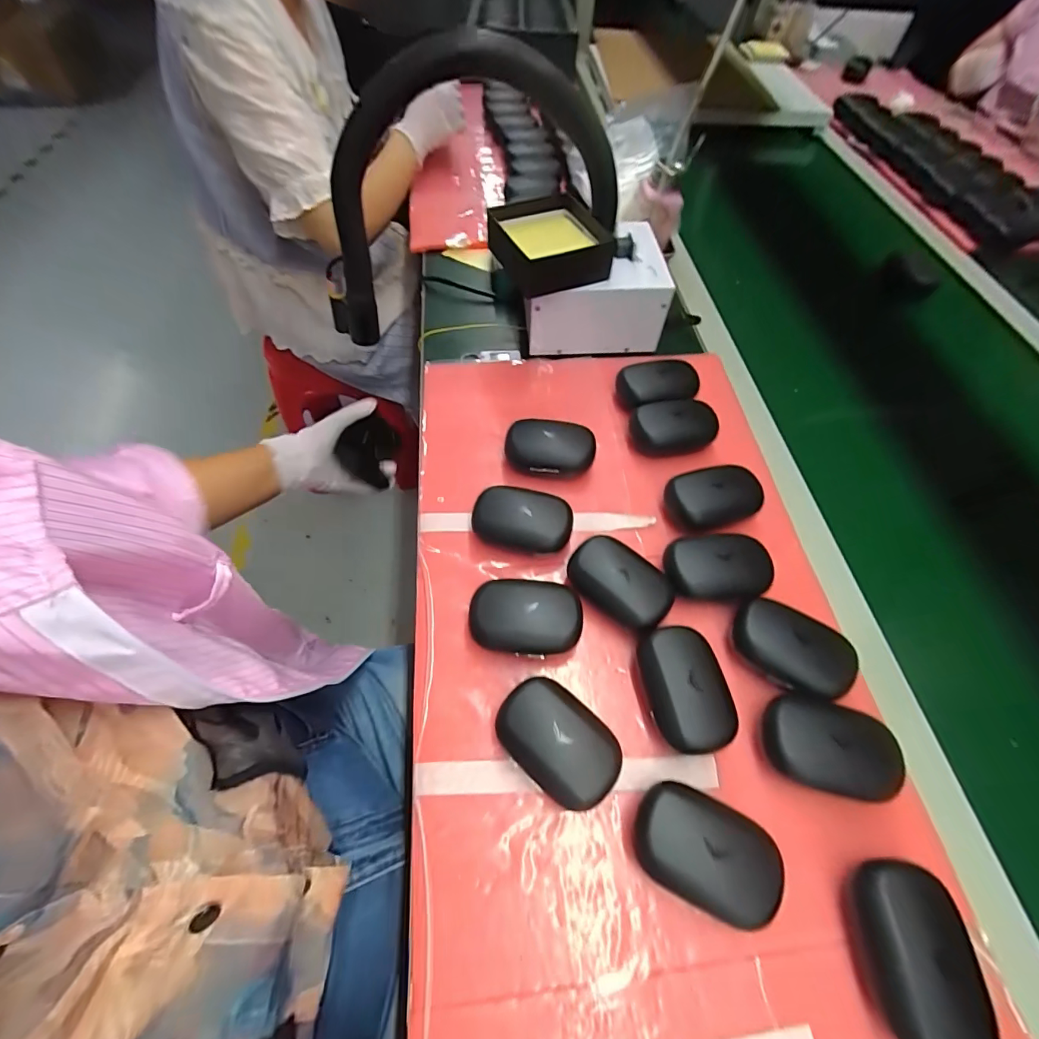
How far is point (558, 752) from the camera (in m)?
0.299
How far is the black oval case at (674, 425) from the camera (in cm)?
46.3
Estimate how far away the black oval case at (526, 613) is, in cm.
36.2
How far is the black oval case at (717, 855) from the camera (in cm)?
28.6
